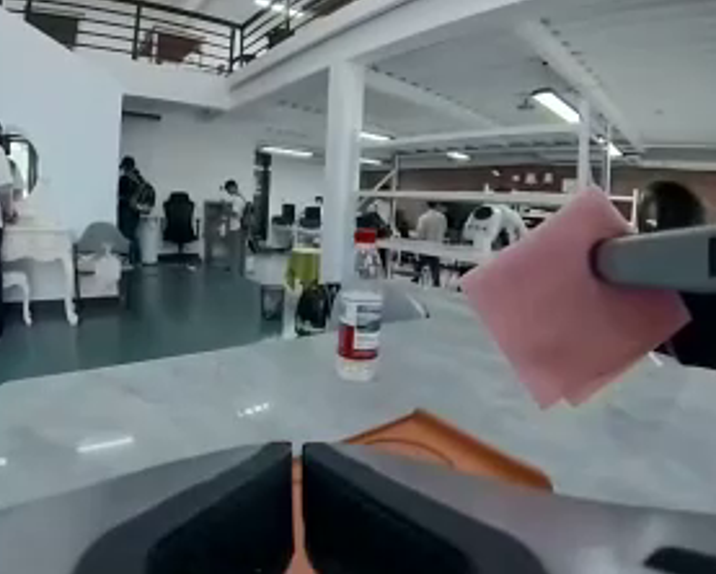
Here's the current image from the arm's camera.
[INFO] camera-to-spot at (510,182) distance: 6.31 m.
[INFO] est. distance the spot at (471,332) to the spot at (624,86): 4.73 m.
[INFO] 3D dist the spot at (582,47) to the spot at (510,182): 3.24 m.
